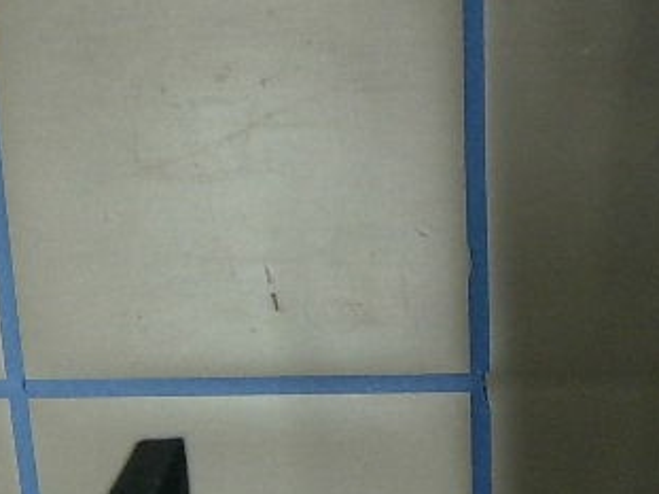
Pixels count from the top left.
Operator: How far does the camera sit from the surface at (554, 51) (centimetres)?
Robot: approx. 45.0cm
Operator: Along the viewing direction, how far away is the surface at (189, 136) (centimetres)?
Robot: approx. 48.5cm
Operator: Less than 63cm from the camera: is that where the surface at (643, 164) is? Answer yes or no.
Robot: yes
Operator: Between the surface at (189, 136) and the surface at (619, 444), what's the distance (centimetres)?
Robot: approx. 26.6cm
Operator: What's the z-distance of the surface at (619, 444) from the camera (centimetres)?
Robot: approx. 50.1cm
